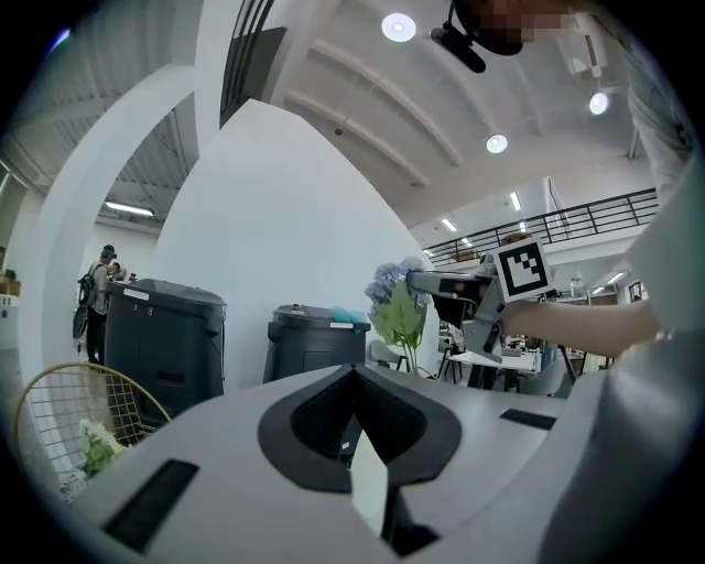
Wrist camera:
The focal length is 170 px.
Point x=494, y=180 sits 4.13 meters from the camera.
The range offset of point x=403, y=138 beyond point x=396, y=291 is 4.05 meters.
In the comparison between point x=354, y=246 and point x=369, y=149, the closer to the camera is point x=354, y=246.
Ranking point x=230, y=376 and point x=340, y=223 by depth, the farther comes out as point x=340, y=223.
